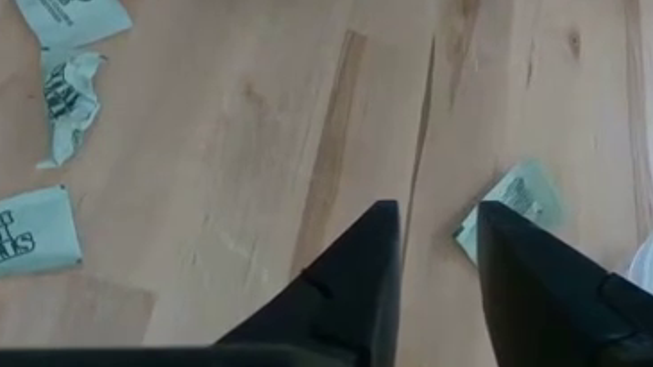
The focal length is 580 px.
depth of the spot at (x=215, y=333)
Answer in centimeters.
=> about 21.7 centimeters
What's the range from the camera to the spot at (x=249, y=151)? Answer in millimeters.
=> about 241 millimeters
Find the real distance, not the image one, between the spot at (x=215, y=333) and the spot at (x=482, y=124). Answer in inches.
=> about 5.9 inches
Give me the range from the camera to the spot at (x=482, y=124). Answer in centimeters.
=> about 27.4 centimeters
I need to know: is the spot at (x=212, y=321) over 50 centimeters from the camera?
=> no
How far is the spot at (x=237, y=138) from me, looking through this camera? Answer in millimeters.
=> about 242 millimeters
